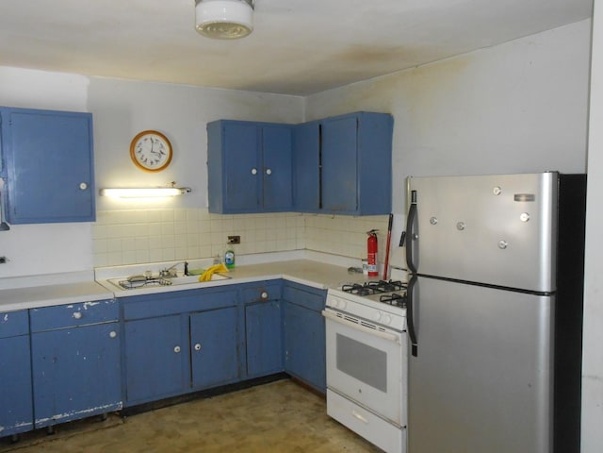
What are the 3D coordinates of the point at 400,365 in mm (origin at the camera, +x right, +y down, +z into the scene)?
(580, 811, 3049)

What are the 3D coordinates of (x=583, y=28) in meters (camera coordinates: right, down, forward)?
(1.51, -1.06, 2.80)

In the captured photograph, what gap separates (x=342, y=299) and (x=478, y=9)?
1.92 meters

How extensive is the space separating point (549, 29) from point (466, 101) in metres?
0.66

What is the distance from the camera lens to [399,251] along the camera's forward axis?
404 centimetres

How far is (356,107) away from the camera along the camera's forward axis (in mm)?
4410

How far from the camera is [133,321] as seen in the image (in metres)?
3.76

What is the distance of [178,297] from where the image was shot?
154 inches

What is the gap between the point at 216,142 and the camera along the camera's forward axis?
4445 millimetres

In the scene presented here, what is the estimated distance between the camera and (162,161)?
439 centimetres

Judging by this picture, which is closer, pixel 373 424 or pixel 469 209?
pixel 469 209

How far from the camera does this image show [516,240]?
2.43 meters

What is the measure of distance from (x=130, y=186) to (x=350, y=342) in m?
2.19

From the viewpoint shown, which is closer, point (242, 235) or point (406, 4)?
point (406, 4)

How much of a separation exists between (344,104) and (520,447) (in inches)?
120

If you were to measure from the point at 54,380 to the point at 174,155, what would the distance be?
1991 millimetres

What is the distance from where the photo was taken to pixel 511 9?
8.60ft

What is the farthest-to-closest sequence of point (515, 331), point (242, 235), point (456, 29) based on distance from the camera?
point (242, 235), point (456, 29), point (515, 331)

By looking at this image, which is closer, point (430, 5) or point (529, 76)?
point (430, 5)

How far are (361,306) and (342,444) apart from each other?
0.91 meters

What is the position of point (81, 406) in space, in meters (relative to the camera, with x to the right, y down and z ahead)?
(-1.50, 1.23, 3.57)

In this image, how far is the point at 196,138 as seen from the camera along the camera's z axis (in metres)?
4.56

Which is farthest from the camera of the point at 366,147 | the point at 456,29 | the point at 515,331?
the point at 366,147
